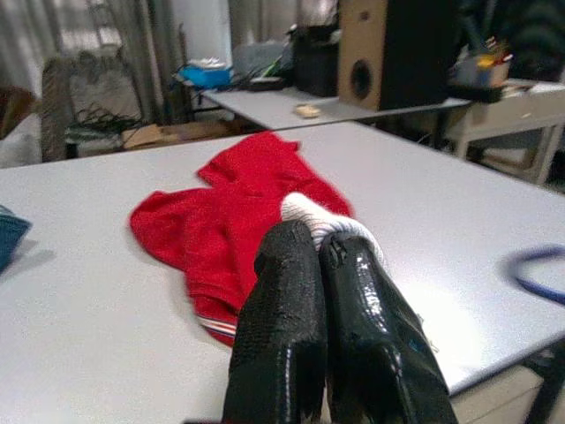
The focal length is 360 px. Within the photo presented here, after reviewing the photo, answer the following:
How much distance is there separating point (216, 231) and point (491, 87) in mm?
1056

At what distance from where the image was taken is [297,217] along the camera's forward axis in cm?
9.9

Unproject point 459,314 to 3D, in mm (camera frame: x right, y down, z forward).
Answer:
(165, 93, 335)

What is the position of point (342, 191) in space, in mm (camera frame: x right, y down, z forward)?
(96, -41, 584)

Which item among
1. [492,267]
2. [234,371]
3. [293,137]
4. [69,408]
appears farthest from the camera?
[293,137]

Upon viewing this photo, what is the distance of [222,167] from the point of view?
635 mm

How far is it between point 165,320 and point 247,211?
164 mm

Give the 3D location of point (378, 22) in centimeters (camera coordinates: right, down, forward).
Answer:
(25.1, -51.7, 94.2)

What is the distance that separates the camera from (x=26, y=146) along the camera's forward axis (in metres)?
1.203

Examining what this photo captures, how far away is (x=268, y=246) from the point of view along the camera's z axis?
8.0 centimetres

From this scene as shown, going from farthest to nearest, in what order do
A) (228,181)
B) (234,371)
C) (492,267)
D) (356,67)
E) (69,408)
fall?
(356,67), (228,181), (492,267), (69,408), (234,371)

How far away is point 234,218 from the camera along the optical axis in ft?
1.448

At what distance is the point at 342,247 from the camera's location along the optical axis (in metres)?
0.078

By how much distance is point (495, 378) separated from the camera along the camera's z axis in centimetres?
28.1

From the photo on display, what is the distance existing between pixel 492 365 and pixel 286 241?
0.948 feet

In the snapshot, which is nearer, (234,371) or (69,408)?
(234,371)

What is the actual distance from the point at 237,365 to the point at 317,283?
2.0 cm

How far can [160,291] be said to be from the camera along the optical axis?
39.0 centimetres

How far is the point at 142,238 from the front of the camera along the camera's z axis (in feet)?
1.453

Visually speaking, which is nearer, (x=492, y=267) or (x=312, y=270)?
(x=312, y=270)

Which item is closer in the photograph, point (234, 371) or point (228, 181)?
point (234, 371)

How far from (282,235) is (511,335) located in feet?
1.052

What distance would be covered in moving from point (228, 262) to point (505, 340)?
10.60 inches
